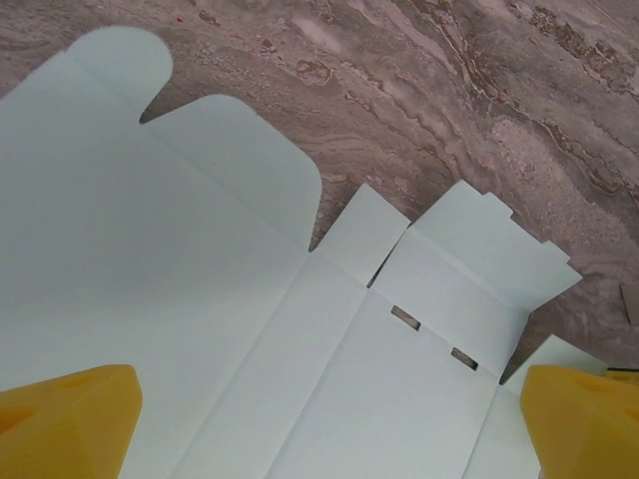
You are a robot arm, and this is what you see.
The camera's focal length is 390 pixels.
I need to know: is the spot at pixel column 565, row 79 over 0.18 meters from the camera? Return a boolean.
true
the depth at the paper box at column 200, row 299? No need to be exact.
~0.19 meters
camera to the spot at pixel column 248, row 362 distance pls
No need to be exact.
~0.19 meters
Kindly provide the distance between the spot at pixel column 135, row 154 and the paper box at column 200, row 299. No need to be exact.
~0.08 meters
